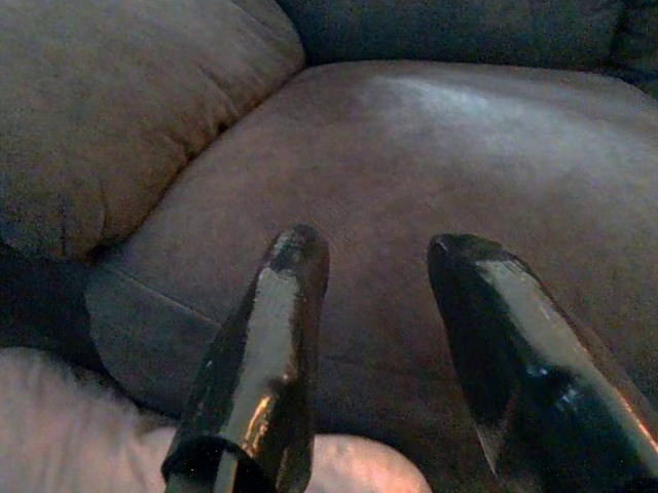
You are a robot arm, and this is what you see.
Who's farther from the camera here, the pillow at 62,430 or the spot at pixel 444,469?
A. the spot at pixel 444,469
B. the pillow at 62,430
B
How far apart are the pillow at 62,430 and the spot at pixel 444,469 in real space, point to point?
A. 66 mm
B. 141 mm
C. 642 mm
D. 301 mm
D
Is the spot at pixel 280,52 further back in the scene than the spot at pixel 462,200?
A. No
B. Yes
B
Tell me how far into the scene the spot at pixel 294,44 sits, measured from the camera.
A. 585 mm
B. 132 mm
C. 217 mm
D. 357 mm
A
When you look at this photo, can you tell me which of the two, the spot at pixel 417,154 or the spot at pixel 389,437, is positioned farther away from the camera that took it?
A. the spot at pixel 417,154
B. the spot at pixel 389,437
A
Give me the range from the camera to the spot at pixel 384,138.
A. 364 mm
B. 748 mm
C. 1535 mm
A
